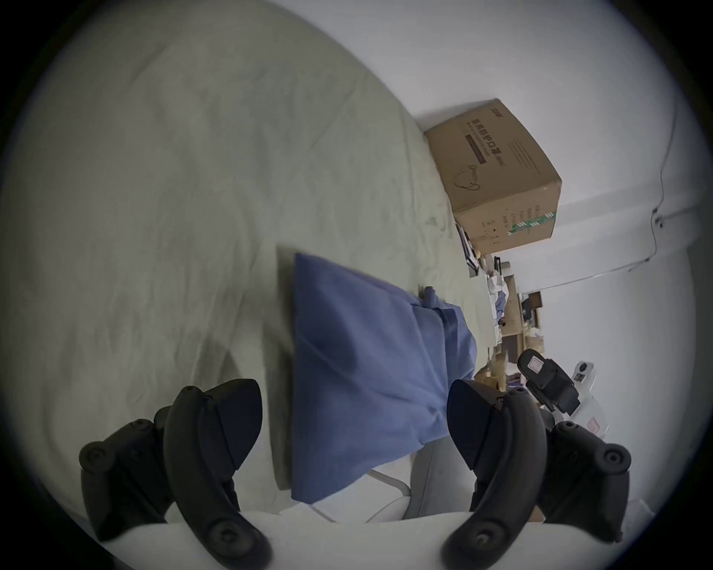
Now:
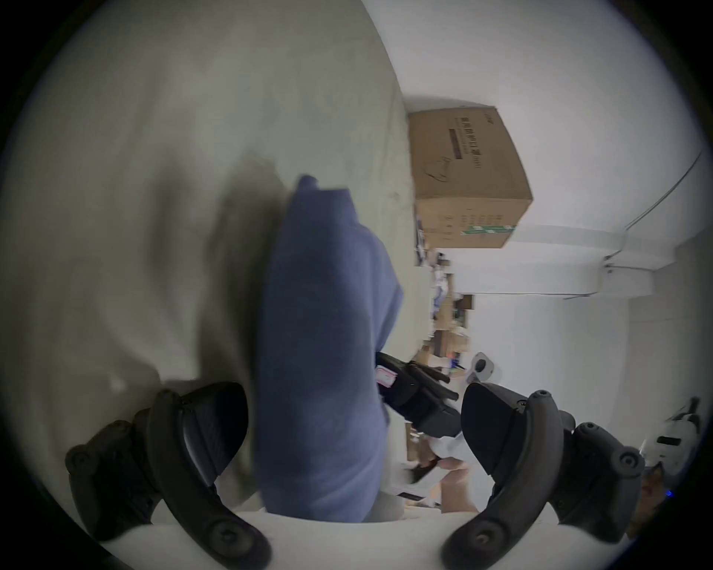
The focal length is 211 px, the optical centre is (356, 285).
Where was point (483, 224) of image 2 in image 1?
[525, 219]
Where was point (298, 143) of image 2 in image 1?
[342, 215]
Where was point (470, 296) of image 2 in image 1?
[538, 294]
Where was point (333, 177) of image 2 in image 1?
[373, 229]
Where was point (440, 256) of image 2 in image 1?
[497, 260]
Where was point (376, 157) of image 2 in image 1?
[404, 195]
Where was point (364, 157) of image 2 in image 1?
[394, 201]
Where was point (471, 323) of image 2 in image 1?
[541, 322]
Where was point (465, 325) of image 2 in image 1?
[537, 325]
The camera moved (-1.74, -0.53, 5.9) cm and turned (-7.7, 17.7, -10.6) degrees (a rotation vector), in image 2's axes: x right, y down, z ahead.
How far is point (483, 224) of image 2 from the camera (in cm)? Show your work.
Same point in image 1: (525, 219)
Lens distortion: too large to triangulate
Depth ≈ 82.6 cm
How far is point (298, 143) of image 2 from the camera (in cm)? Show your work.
Same point in image 1: (342, 215)
Lens distortion: too large to triangulate
Depth ≈ 11.7 cm
